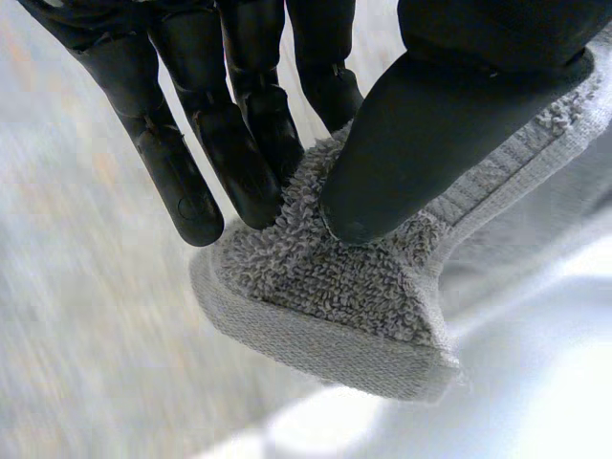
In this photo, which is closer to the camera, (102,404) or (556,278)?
(102,404)

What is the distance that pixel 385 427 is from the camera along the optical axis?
451 millimetres

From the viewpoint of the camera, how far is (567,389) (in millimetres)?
408

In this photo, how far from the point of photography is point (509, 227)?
0.693 m

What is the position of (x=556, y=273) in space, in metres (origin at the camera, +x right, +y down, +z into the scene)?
(0.460, 0.074, 0.687)

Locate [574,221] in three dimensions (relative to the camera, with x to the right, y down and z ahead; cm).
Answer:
(53.3, -2.3, 74.2)

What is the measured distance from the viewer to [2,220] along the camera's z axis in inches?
18.03

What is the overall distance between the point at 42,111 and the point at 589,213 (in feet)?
3.134

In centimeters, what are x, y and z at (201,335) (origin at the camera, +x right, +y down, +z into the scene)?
(-15.0, 14.6, 53.2)

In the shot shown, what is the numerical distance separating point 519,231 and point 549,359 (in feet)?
0.984

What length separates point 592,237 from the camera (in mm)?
758

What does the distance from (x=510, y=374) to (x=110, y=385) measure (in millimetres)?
519

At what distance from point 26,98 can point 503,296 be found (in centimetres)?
78.3

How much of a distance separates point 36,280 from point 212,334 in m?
0.233

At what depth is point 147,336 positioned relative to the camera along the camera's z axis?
1.675ft

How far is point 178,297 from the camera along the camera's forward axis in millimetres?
521

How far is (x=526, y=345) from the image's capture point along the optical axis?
0.508 metres

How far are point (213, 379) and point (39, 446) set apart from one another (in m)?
0.224

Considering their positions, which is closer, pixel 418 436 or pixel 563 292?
pixel 418 436

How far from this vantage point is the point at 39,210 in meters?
0.469

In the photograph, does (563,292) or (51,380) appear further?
(563,292)
